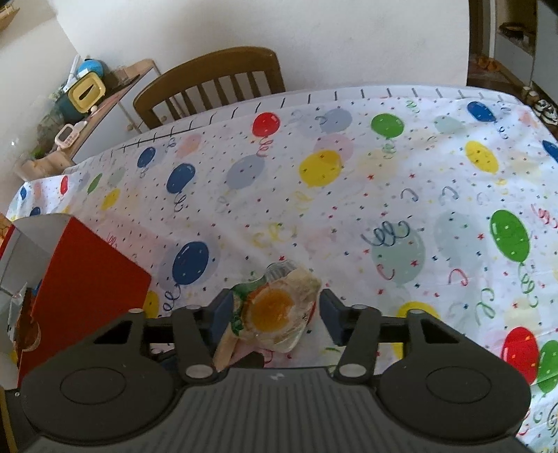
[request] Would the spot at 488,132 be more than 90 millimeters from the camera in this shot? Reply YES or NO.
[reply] YES
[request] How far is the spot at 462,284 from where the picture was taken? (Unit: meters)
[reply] 0.150 meters or so.
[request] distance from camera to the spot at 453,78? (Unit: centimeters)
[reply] Depth: 73.5 centimeters.
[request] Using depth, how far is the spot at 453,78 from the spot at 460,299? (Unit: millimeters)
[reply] Straight line: 1072 millimeters.
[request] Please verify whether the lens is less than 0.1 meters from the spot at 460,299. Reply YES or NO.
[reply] NO
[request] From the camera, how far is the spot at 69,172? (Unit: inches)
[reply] Approximately 19.4 inches.
